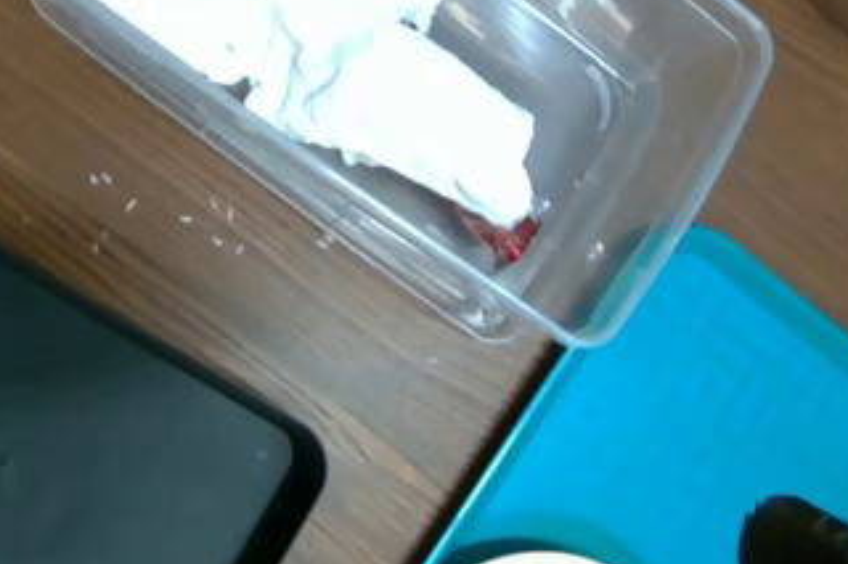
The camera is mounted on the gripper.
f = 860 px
The fingertips would draw level with the small red wrapper @ 496,236 after a forward move of 12.7 inches.
In the photo, the small red wrapper @ 496,236 is found to the right of the gripper.
